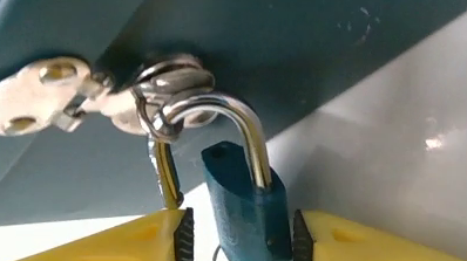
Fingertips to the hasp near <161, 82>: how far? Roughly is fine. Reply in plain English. roughly 0.04 m
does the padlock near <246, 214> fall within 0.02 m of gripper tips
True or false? True.
